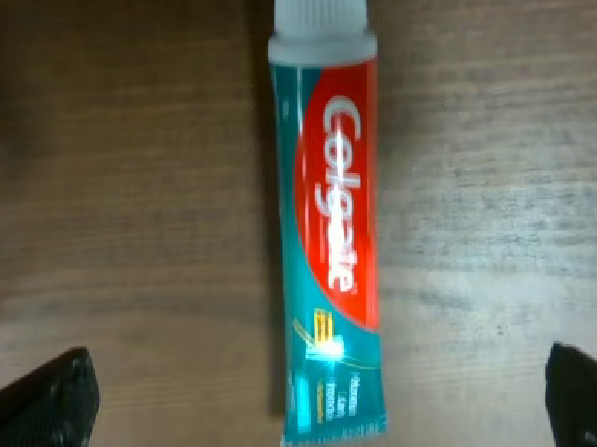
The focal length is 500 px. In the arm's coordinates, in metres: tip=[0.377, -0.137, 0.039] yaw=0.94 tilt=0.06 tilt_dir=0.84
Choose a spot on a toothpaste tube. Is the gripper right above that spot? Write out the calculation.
Toothpaste tube: at (322, 43)
Where the gripper would land: (302, 288)
Offset right in the image: about 0.003 m
Offset up in the image: about 0.057 m
Image right, in the arm's axes = (cos(yaw), sin(yaw)) = (cos(0.94), sin(0.94)) = (0.590, 0.808)
Image up, in the arm's axes = (-sin(yaw), cos(yaw)) = (-0.808, 0.590)
Move = offset right * image right + offset up * image up = 0.003 * (0.590, 0.808) + 0.057 * (-0.808, 0.590) = (-0.044, 0.036) m
Target = tip + move = (0.377, -0.137) + (-0.044, 0.036) = (0.333, -0.101) m
Length of the move = sqrt((-0.044)^2 + 0.036^2) = 0.057 m
Lined up (within 0.02 m)? 0.057 >= 0.02, so no
